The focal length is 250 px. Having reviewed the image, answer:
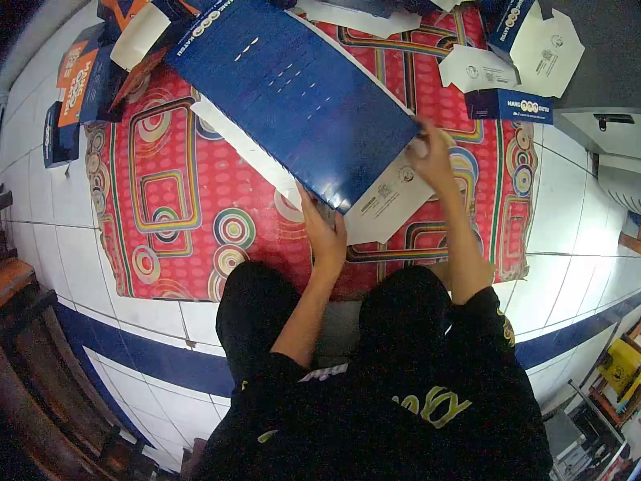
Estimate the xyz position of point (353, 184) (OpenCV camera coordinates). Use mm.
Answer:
(45, -76, 332)

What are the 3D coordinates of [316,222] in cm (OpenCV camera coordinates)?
(-0.7, -2.9, 39.6)

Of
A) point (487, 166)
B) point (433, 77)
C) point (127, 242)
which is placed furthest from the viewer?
point (127, 242)

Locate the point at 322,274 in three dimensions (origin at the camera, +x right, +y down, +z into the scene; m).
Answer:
(0.002, 0.054, 0.399)

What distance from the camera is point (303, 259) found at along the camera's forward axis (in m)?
0.495

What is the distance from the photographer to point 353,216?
46.0 centimetres

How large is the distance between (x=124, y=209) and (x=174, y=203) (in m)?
0.163

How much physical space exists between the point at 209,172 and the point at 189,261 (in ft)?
0.637

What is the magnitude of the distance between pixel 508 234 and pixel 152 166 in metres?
0.834

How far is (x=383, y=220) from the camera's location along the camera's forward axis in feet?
1.538

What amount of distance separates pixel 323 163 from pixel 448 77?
1.122ft

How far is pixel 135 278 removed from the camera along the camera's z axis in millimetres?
481

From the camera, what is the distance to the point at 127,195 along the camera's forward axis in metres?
0.439

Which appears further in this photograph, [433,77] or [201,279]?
[201,279]

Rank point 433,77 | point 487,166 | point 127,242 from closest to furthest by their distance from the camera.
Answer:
point 433,77
point 487,166
point 127,242

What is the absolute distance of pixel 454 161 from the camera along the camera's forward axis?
1.388 feet

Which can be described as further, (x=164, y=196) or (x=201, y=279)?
(x=201, y=279)

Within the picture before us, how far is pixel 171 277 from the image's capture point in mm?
488

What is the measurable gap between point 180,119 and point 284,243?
342 millimetres

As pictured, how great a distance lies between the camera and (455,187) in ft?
1.080

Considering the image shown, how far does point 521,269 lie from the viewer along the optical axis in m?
0.476

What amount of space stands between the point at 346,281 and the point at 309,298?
12.9 centimetres

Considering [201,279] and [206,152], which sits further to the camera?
[201,279]
